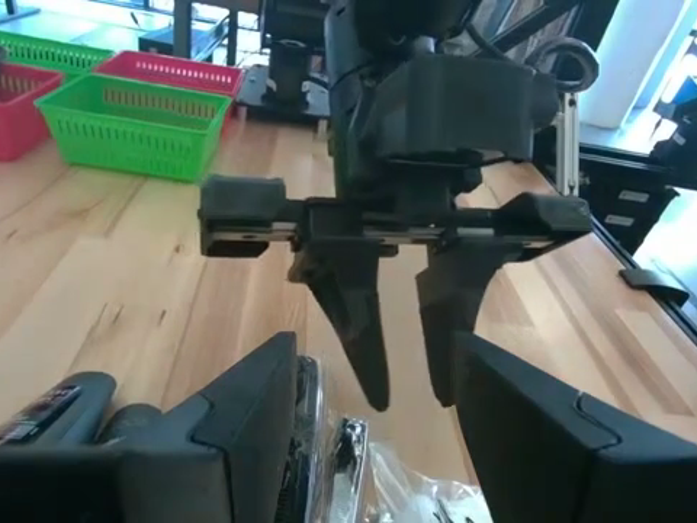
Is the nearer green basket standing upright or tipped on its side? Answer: Standing upright
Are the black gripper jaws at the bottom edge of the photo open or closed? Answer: The gripper is open, with a gap between its jaws.
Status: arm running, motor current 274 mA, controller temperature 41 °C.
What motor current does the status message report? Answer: The reported motor current is 274 mA.
How far is the spot at x=417, y=500 from me, looking through this camera? Answer in a sentence. Answer: The spot at x=417, y=500 appears at a camera distance of 9.0 inches.
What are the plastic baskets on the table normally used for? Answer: Holding and sorting items
is the camera less than 25 inches away from the point at x=57, y=329
Yes or no? Answer: yes
